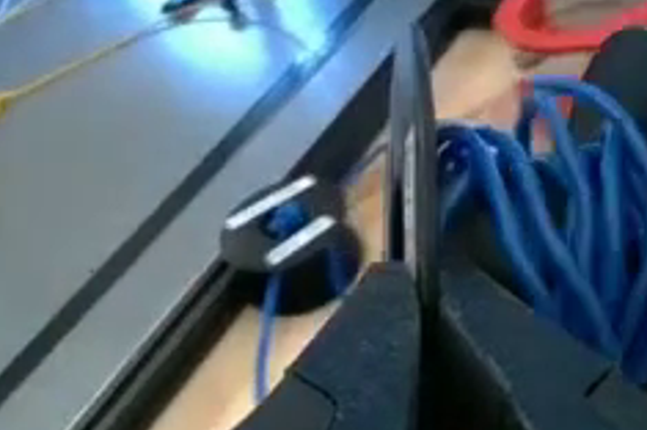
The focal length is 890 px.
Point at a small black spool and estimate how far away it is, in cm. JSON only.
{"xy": [254, 252], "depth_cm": 44.2}
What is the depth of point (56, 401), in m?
1.720
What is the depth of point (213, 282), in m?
0.454
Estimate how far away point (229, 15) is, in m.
2.973
